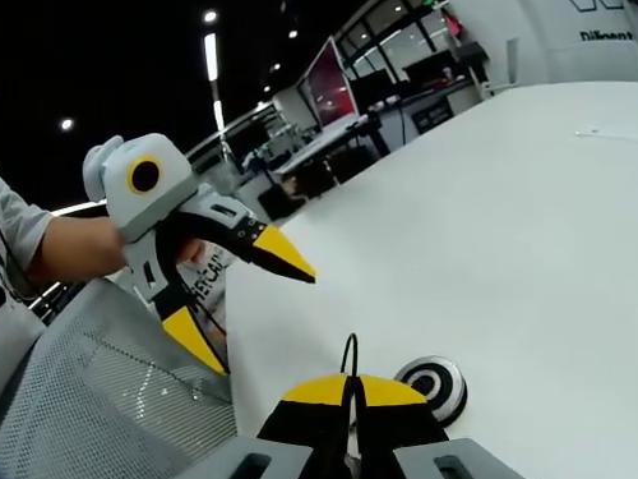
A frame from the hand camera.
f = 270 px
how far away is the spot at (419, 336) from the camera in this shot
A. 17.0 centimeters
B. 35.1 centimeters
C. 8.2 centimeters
A
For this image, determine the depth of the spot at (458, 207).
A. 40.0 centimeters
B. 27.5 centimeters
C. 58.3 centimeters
B
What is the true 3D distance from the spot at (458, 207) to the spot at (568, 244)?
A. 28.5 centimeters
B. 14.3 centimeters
B
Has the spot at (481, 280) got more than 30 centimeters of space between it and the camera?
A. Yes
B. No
B
